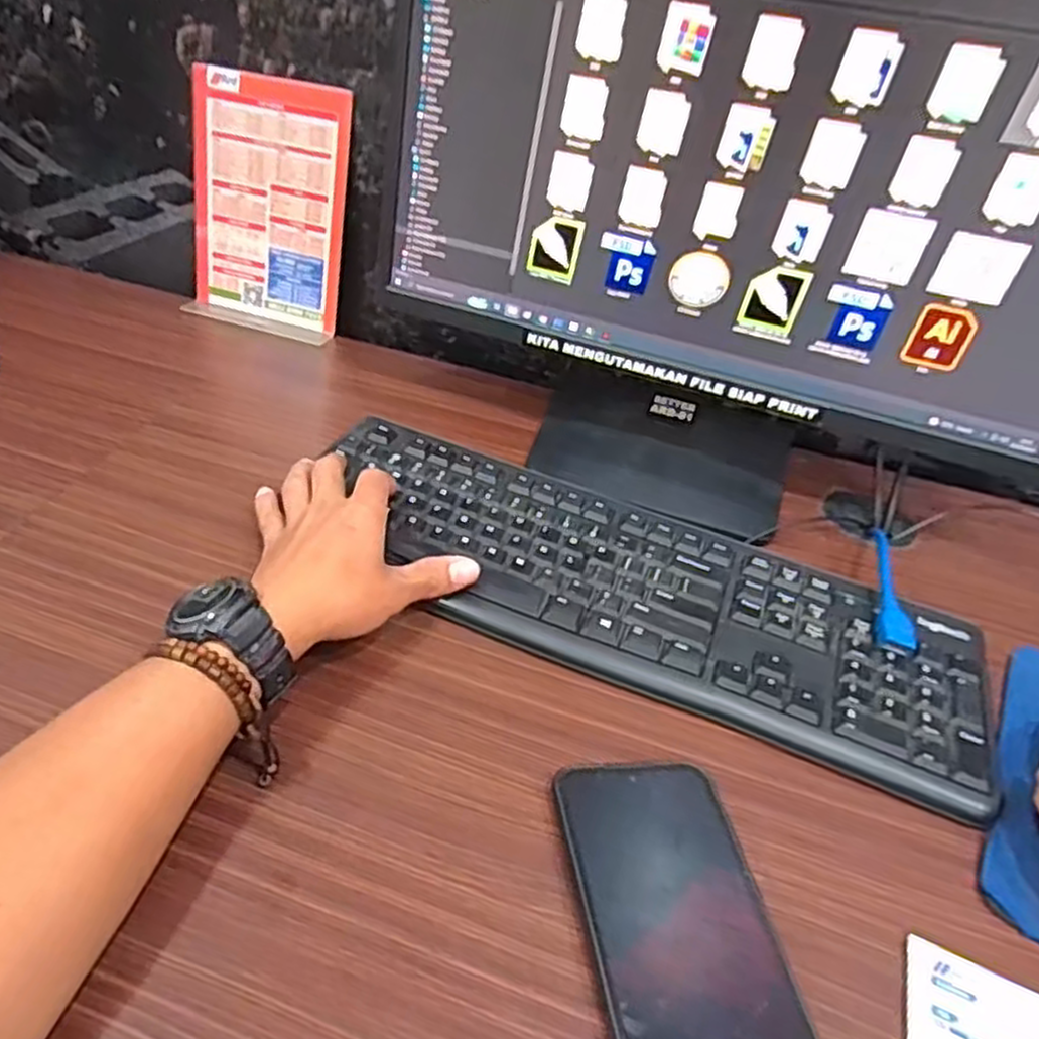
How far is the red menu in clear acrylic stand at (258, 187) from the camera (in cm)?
70.7
